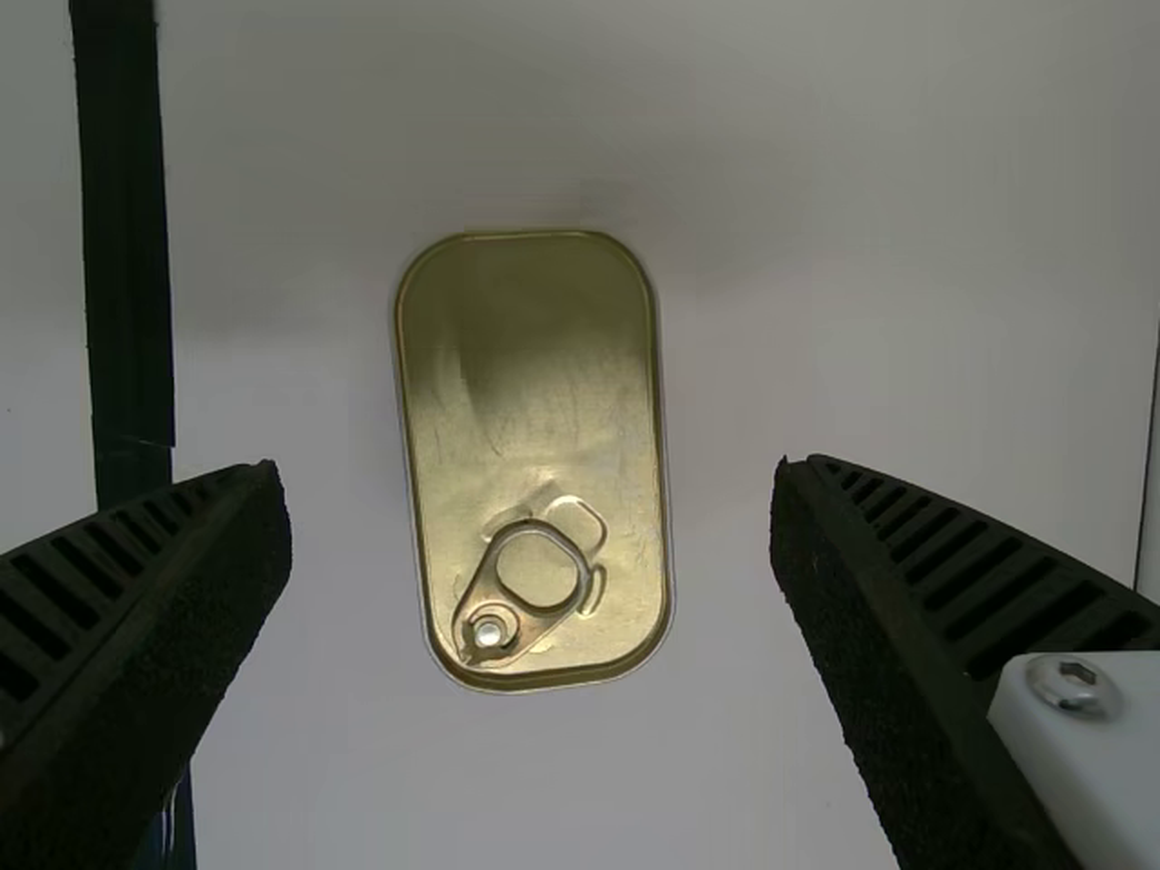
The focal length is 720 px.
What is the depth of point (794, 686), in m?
0.22
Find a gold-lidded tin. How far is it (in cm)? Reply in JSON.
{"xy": [526, 330], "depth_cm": 14.7}
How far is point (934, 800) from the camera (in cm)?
6.4
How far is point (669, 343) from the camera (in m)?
0.20
